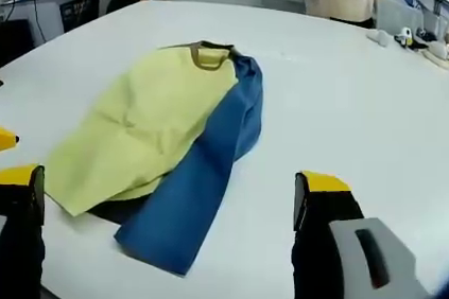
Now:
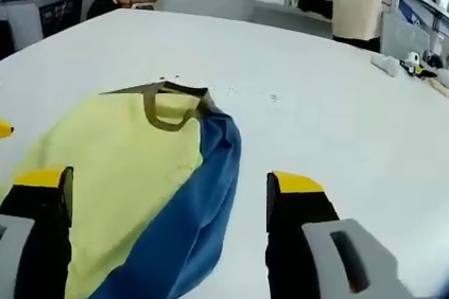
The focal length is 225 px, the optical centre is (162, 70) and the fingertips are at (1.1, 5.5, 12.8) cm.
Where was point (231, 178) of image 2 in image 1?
[257, 92]
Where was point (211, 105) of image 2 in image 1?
[238, 53]
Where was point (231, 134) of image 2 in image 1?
[255, 66]
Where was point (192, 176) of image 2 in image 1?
[227, 95]
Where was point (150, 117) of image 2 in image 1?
[196, 62]
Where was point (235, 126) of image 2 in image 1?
[256, 63]
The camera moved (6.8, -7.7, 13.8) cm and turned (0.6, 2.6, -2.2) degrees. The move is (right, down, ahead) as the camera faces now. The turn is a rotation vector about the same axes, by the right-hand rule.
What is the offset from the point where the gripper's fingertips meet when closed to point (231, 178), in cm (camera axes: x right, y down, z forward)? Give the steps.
In image 1: (257, 92)
Lens distortion: too large to triangulate
Depth: about 22.2 cm
Right of the camera: about 7.8 cm
Down from the camera: about 12.2 cm
Offset = (right, down, depth) - fingertips = (7.8, 12.2, 22.2) - (1.1, 5.5, 12.8) = (6.7, 6.7, 9.4) cm
Would the fingertips close on that exact spot? no
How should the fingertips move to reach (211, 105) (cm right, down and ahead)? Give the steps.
In image 1: (238, 53)
Lens distortion: small
With the camera's turn undone = (238, 53) rotated by (-0.6, -2.6, 2.2) degrees = (227, 58)
Shift in y = 58 - 105 = -47 px
Pixels from centre = 58 - 70 = -12 px
Depth = (focal length * move down - pixels from centre * move ahead) / shift = (225 * (-7.7) - (-12) * 13.8) / (-47) = (-1732.5 - (-165.6)) / (-47) = -1566.9 / (-47) = 33.3 cm
Right of the camera: about 7.5 cm
Down from the camera: about 5.4 cm
Offset = (right, down, depth) - fingertips = (7.5, 5.4, 33.3) - (1.1, 5.5, 12.8) = (6.4, -0.1, 20.5) cm
Would the fingertips close on that exact spot? no
